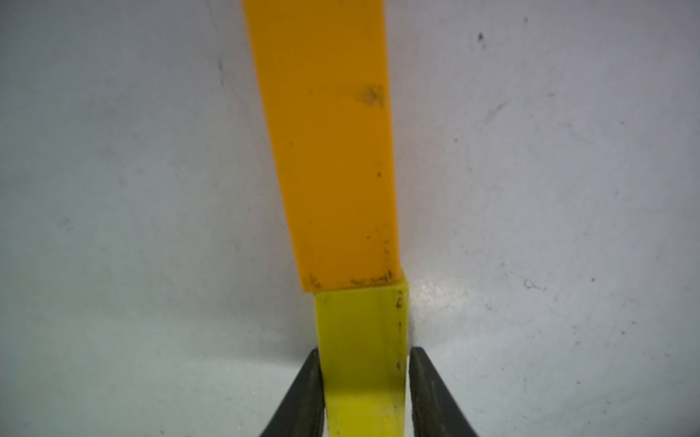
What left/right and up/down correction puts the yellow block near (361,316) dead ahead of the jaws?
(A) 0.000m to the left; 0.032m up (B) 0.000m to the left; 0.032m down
(A) 0.000m to the left; 0.032m up
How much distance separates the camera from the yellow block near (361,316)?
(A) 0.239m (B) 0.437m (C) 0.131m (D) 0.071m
(D) 0.071m
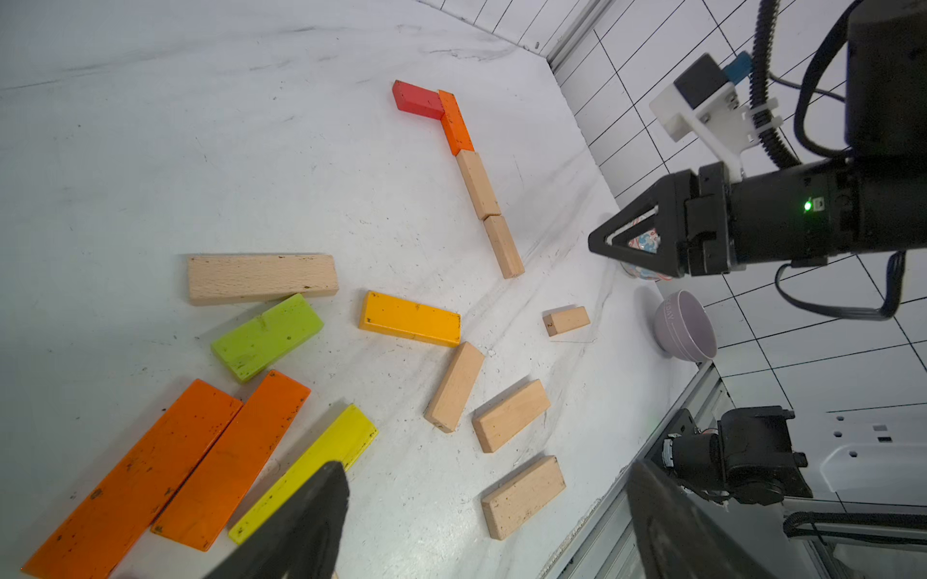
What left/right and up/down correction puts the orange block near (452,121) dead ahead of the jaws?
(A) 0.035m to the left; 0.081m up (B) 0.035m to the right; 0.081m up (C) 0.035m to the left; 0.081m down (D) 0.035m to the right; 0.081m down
(A) 0.035m to the left; 0.081m up
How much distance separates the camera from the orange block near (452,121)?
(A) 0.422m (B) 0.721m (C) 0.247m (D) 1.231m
(A) 0.422m
